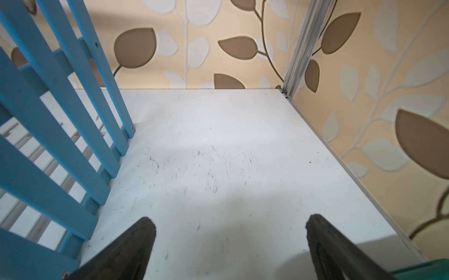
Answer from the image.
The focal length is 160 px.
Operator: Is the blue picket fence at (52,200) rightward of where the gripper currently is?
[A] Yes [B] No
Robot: B
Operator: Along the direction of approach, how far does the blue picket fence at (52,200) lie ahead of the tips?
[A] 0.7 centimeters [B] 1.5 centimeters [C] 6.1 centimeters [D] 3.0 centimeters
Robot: D
